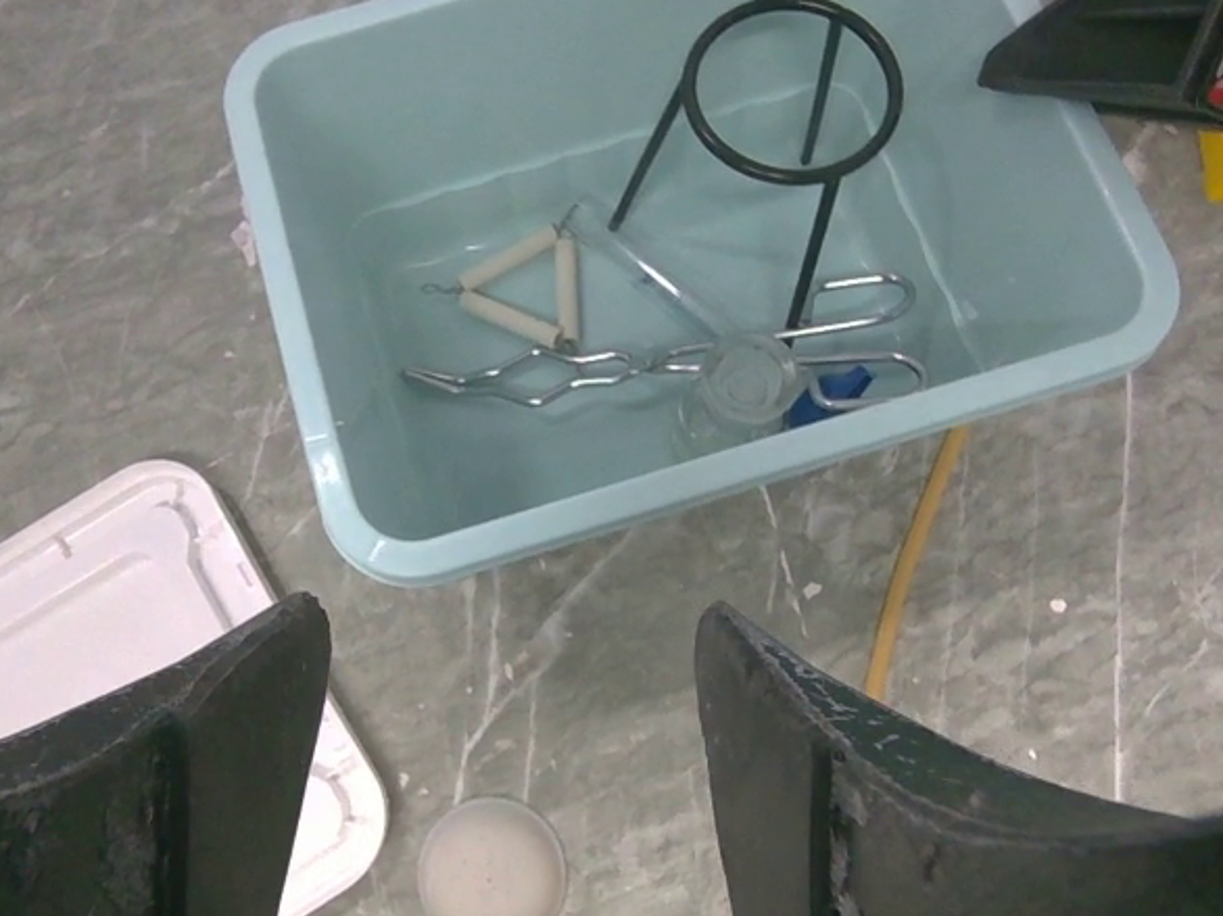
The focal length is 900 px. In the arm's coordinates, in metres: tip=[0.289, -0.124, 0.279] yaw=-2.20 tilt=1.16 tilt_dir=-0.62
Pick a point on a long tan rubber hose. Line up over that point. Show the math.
Long tan rubber hose: at (944, 464)
Spot straight below the gripper: (549, 704)
Error right in the picture ≈ 0.187 m
Error up in the picture ≈ 0.112 m
Picture right, in the arm's axes = (cos(yaw), sin(yaw)) = (cos(-2.20), sin(-2.20)) = (-0.589, -0.808)
Picture up, in the arm's axes = (-sin(yaw), cos(yaw)) = (0.808, -0.589)
Move = error right · picture right + error up · picture up = 0.187 · (-0.589, -0.808) + 0.112 · (0.808, -0.589) = (-0.020, -0.217) m
New position = tip + move = (0.289, -0.124) + (-0.020, -0.217) = (0.269, -0.341) m
Length of the move = √((-0.020)² + (-0.217)²) = 0.218 m
Lined up to begin with (within 0.02 m)? 0.218 ≥ 0.02, so no
